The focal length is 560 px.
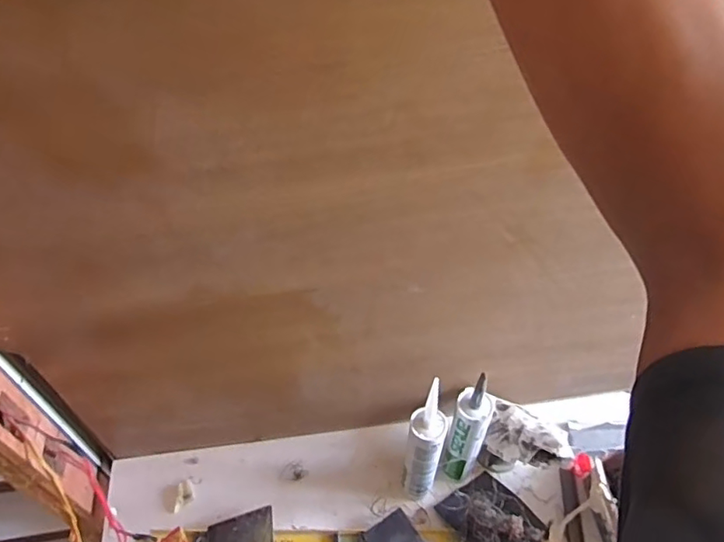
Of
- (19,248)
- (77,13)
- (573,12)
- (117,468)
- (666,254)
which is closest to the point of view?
(573,12)

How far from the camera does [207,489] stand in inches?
34.35

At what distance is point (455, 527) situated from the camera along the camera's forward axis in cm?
80.5

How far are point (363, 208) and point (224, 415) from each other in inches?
17.73

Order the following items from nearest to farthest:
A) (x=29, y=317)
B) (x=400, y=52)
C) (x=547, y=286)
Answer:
(x=400, y=52) < (x=29, y=317) < (x=547, y=286)

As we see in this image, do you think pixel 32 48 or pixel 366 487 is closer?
pixel 32 48

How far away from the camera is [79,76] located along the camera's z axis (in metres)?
0.441

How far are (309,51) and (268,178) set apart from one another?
0.420ft

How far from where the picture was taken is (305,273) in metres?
0.645

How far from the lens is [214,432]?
0.908 meters

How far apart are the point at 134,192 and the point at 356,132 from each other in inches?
8.49

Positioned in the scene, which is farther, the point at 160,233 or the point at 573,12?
the point at 160,233

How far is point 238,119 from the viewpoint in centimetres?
49.0

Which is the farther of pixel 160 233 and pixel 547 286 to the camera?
pixel 547 286

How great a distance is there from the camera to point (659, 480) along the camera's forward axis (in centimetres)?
21.8

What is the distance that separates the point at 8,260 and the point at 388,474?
2.063 ft

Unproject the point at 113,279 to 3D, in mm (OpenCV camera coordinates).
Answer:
(-270, 10, 606)

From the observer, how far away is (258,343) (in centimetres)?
71.8

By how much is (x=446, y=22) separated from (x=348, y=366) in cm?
47.9

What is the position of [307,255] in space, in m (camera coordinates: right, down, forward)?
(-0.062, -0.016, 0.627)

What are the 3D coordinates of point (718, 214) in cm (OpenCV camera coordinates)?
(14.2, -2.2, 23.2)

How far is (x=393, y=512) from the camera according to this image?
0.827 metres

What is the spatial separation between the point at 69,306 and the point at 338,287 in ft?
1.006
